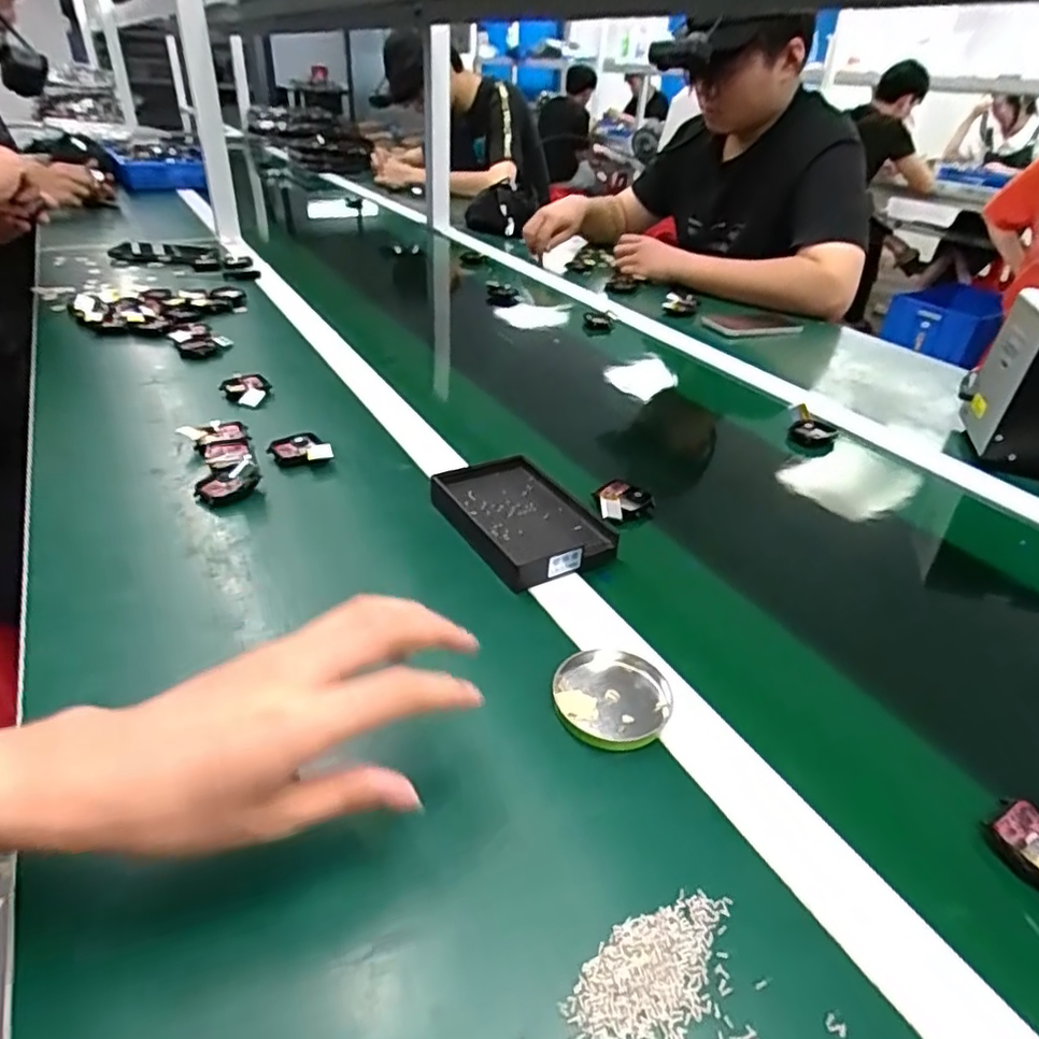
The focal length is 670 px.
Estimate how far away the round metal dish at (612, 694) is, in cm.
38.3
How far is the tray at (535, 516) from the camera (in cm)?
51.5
